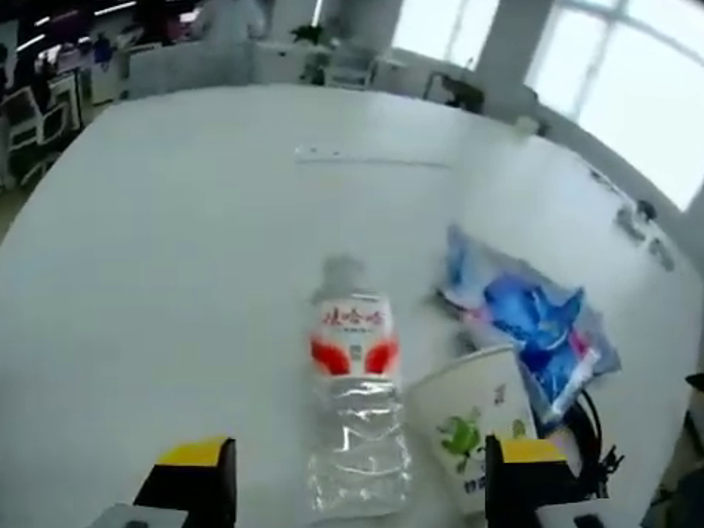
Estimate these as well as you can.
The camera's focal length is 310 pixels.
What is the distance between the camera and the paper cup at (479, 432)? Roughly is fine. Reply in plain English.
=> About 13 cm.
Could you estimate how far point (293, 204) is from the camera? Roughly is fine. Reply in plain English.
=> About 34 cm.
Point (111, 185) is how far from the camera? Roughly is fine. Reply in plain English.
=> Somewhere near 32 cm.
Could you estimate how far point (460, 292) is from the camera? Roughly is fine. Reply in plain English.
=> 27 cm.
When you look at this picture and think about how far things are from the camera, which would you say is nearer, the bottle at (354, 391) or the thin strip at (370, 157)? Reply in plain English.
=> The bottle is the nearer one.
